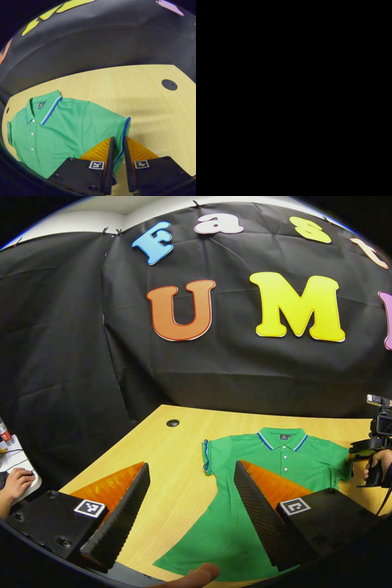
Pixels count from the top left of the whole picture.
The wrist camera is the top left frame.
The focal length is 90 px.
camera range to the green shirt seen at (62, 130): 7 in
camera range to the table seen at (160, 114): 6 in
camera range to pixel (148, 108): 7 in
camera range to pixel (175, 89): 7 in
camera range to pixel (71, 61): 12 in
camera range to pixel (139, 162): 2 in
